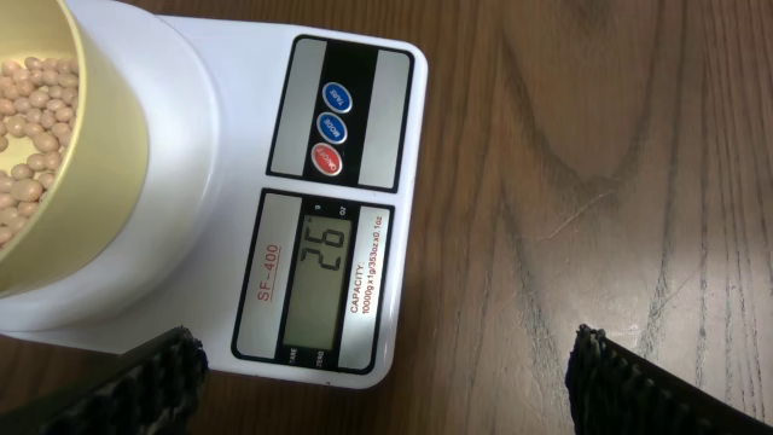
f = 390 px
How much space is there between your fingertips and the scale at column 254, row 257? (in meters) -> approx. 0.08m
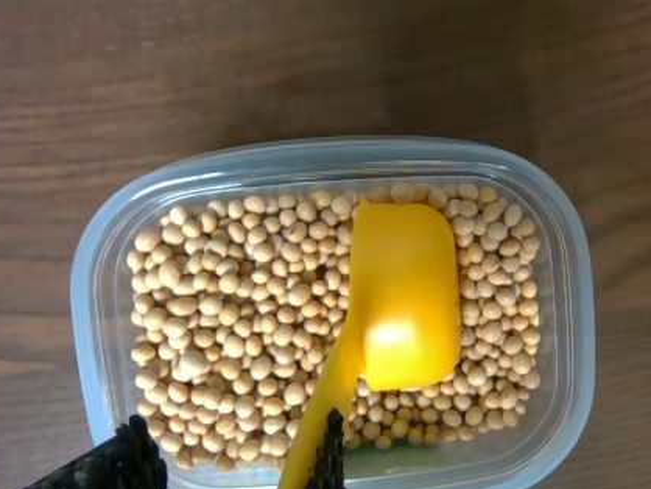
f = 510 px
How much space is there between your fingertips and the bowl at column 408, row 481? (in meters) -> approx. 0.08m
